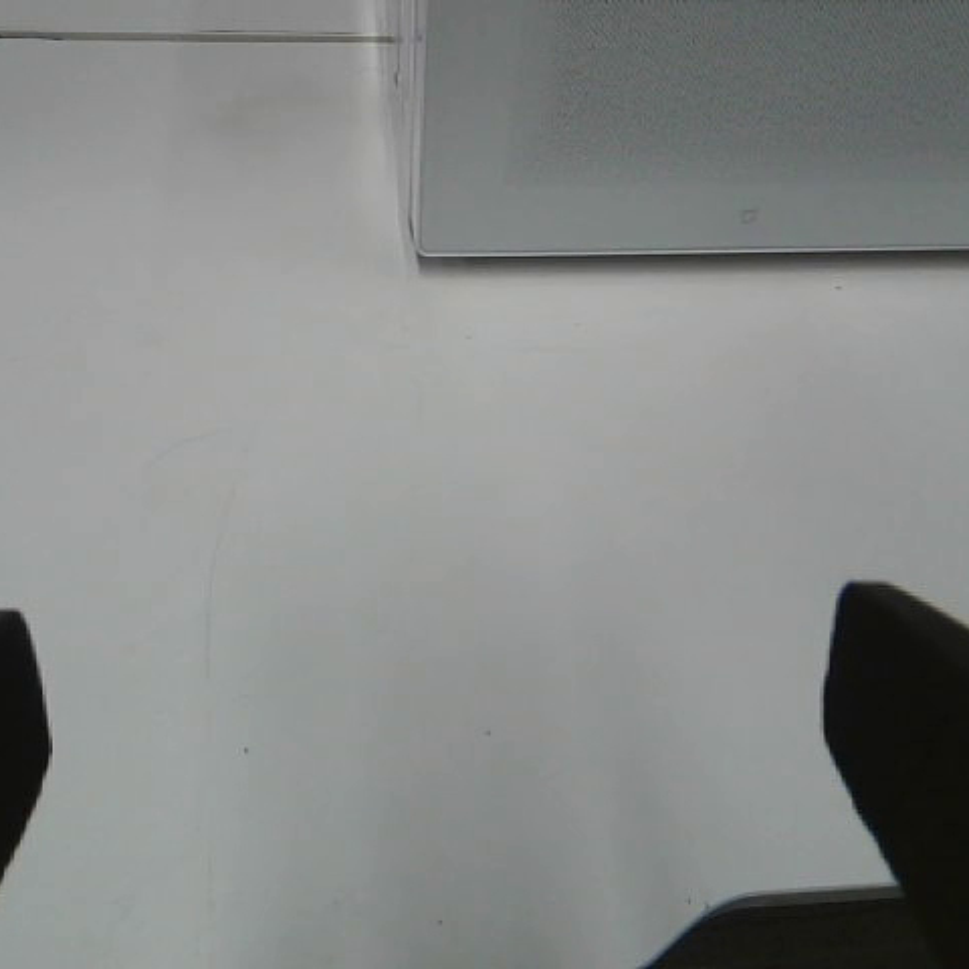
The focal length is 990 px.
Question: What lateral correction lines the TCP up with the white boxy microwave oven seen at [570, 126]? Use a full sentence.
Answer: The side-to-side move that centers the gripper on the white boxy microwave oven seen at [570, 126] is 6.7 centimetres to the right.

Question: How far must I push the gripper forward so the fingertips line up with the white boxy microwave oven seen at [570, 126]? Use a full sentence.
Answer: For the fingertips to be even with the white boxy microwave oven seen at [570, 126], the arm must advance 38.7 centimetres.

